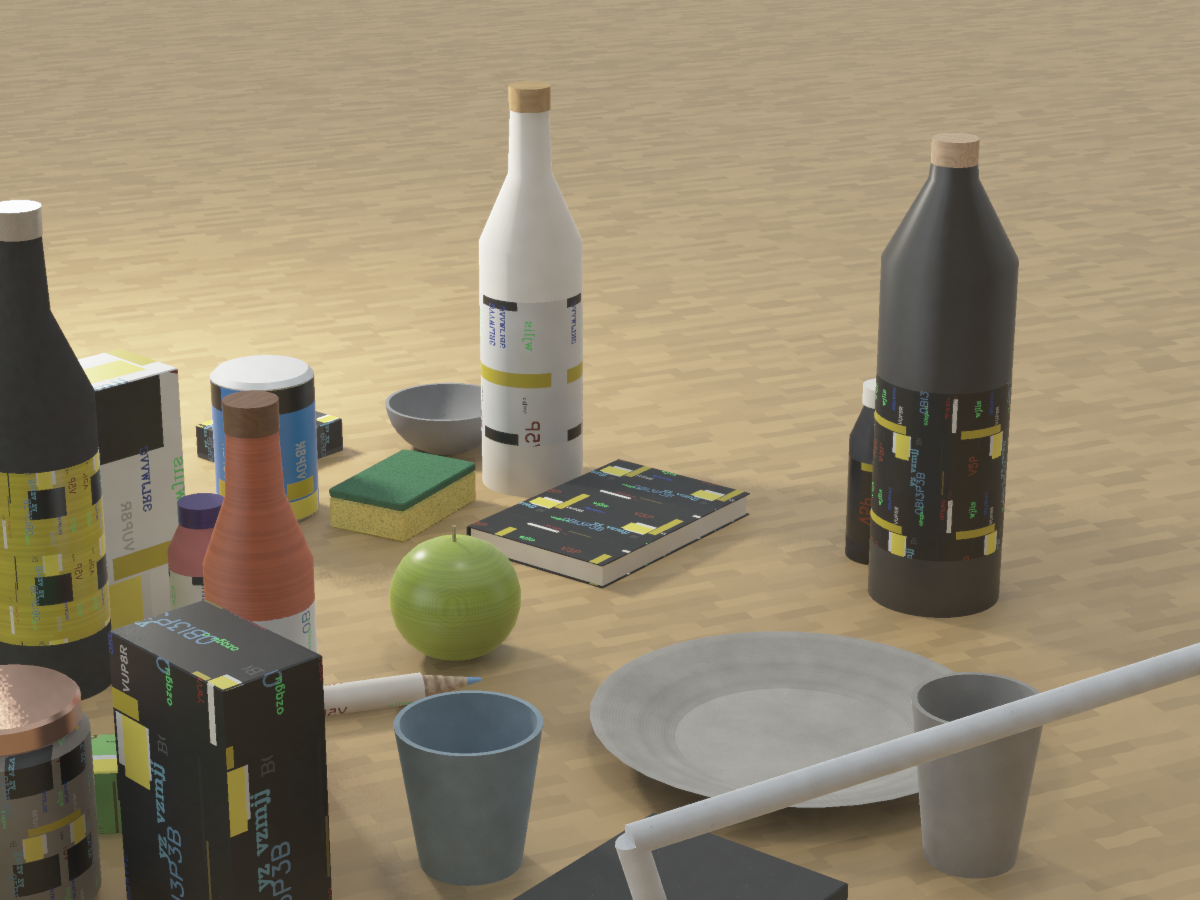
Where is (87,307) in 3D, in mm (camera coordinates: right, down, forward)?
(-479, -133, 2307)

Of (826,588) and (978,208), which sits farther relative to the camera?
(826,588)

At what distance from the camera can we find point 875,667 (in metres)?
1.516

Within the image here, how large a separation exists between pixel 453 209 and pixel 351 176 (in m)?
0.198

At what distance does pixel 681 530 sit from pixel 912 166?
122.8 centimetres

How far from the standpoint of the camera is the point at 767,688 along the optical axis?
151.0 cm

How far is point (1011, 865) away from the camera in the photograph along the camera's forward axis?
1.307m

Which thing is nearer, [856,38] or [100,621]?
[100,621]

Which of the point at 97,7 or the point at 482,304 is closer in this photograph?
the point at 482,304

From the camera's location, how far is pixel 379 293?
92.63 inches

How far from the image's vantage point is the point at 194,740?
1186 mm

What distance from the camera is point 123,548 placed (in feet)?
5.208

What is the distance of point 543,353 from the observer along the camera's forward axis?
1798 mm

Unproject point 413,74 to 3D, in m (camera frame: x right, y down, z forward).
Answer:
(-0.256, -0.515, 3.383)

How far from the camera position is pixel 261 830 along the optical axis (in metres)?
1.196

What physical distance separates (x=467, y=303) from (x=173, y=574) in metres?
0.826

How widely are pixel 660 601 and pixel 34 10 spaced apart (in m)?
2.539
